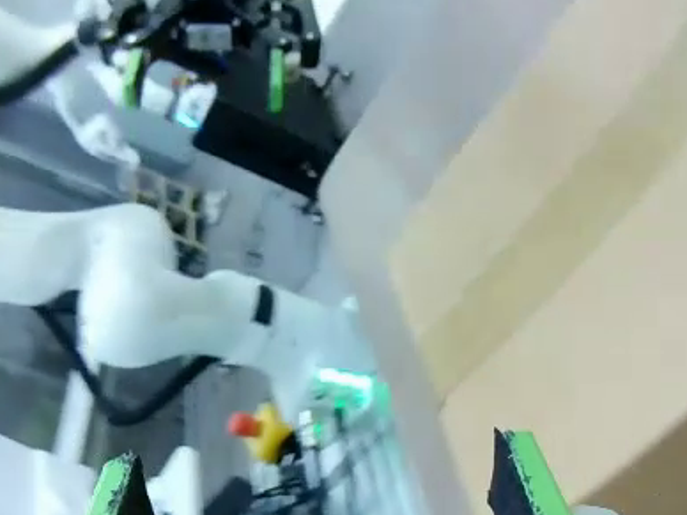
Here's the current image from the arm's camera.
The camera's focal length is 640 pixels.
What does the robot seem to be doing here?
Possibly handling a cardboard box

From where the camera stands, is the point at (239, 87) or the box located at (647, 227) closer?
the box located at (647, 227)

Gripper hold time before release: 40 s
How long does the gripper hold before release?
40 s

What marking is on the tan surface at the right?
A slightly darker tan band, like packing tape, runs diagonally across it.

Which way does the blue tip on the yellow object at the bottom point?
The tip is red, not blue; it points left.

